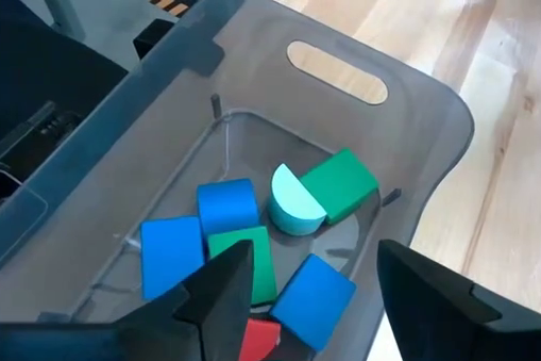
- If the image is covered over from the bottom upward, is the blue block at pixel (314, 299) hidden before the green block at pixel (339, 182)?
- Yes.
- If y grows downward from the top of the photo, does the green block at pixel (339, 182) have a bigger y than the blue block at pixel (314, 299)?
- No.
